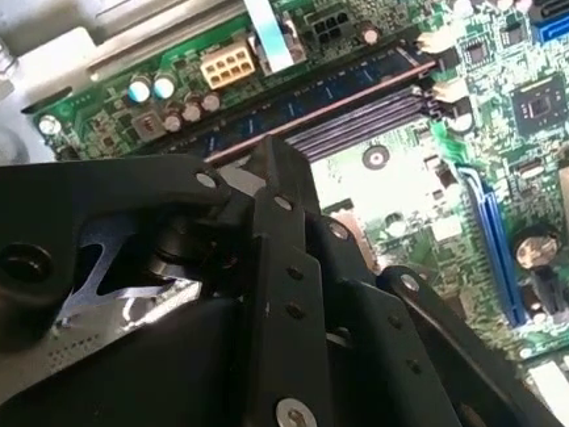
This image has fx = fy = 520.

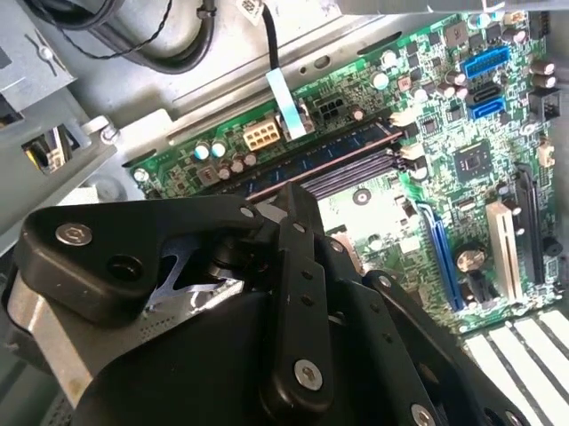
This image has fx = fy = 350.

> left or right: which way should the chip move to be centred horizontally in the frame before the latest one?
left
